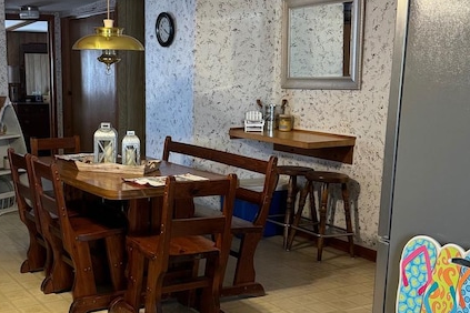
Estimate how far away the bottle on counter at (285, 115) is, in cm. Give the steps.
Edge pixels: (284, 98), (284, 132)
Real size ~ 29.8 cm
Apparent size = 132 - 98 = 34 px
Focal length ~ 630 px
Distance from the camera = focal length * real size / apparent size = 630 * 29.8 / 34 = 552.2 cm
